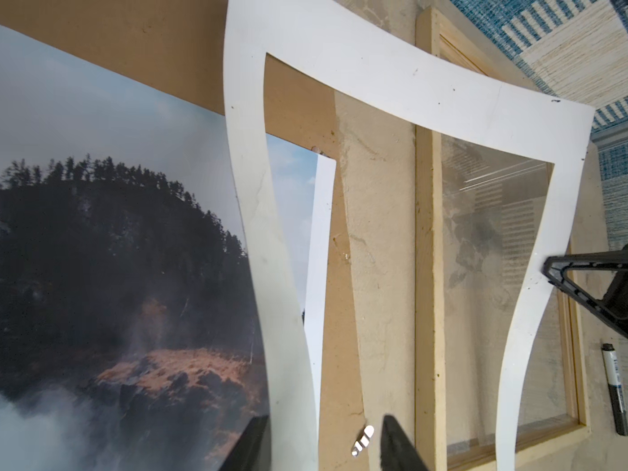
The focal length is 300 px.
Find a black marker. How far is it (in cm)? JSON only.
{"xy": [613, 387], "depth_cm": 52.0}
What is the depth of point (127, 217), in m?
0.16
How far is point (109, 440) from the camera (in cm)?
14.7
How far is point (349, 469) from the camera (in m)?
0.22
